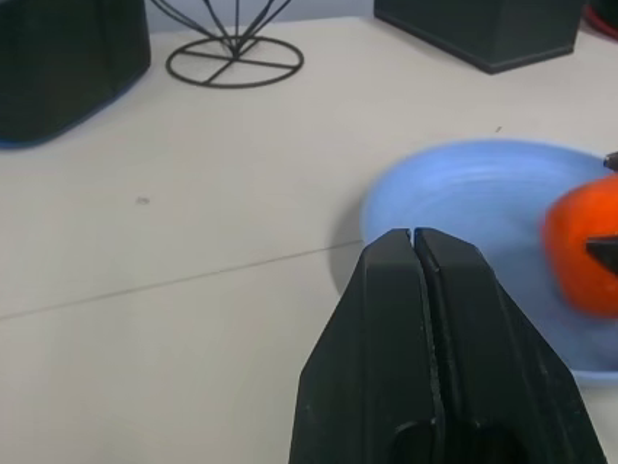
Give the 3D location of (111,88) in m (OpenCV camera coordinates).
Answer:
(-0.157, -0.116, 0.471)

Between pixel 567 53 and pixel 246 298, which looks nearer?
pixel 246 298

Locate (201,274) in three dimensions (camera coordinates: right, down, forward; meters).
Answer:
(-0.055, 0.022, 0.308)

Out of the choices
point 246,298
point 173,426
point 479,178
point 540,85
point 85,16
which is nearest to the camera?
point 173,426

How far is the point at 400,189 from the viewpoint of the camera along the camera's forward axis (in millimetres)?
337

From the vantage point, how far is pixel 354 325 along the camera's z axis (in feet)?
0.23

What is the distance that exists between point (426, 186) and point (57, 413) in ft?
0.74

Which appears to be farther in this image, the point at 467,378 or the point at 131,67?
the point at 131,67

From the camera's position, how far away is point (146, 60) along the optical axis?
1.691 feet

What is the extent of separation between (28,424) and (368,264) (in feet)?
0.70

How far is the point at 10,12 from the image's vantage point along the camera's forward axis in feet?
1.24

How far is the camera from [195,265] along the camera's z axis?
12.39 inches

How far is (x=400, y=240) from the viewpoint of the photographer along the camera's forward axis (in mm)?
88

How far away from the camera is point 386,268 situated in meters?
0.08

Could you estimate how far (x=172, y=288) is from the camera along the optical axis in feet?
0.98

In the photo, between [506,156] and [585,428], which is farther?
[506,156]

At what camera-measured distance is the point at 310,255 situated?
12.49 inches

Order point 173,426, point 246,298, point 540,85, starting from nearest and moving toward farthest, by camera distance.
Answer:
point 173,426 < point 246,298 < point 540,85

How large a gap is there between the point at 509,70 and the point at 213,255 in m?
0.37

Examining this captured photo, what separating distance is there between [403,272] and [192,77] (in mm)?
477

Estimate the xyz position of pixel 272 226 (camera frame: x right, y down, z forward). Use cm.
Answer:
(-2.0, -0.4, 34.0)

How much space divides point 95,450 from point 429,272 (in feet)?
0.65
